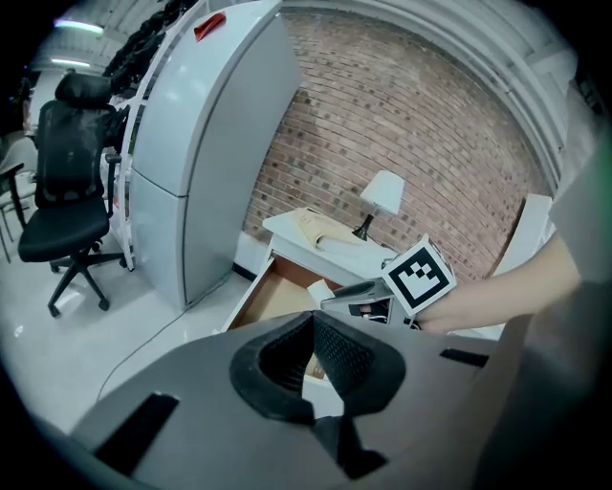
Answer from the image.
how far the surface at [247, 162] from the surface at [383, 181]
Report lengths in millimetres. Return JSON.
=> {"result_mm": 716}
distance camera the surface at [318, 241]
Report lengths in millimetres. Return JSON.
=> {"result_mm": 360}
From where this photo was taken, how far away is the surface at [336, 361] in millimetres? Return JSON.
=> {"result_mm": 73}
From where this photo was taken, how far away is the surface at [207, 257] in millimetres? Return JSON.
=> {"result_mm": 752}
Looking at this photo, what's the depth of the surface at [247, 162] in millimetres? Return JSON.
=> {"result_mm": 690}
